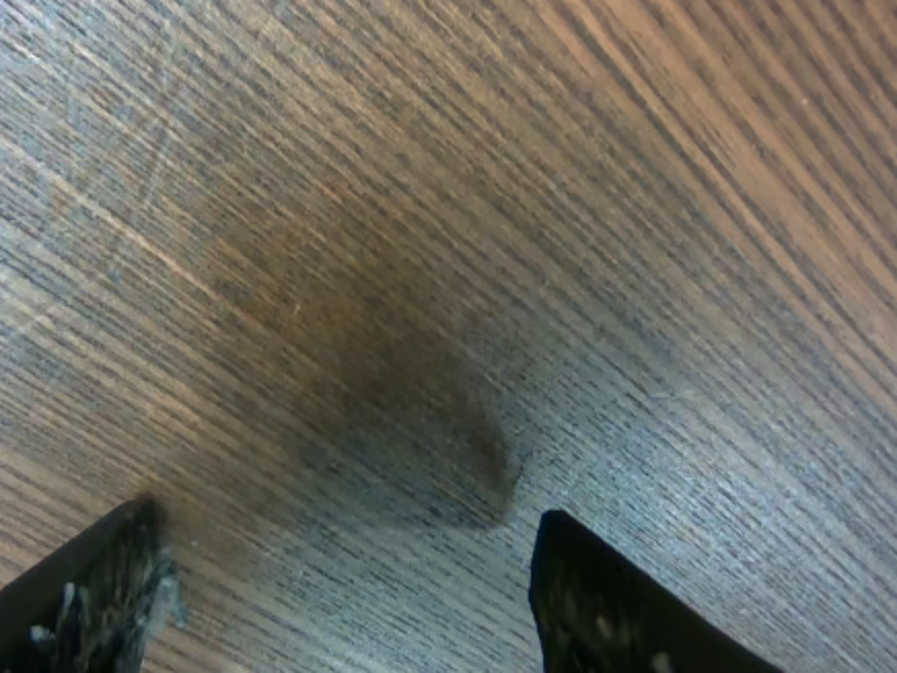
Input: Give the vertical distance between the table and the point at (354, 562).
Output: About 0.0 centimeters
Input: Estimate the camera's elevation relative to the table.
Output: About 8.7 centimeters
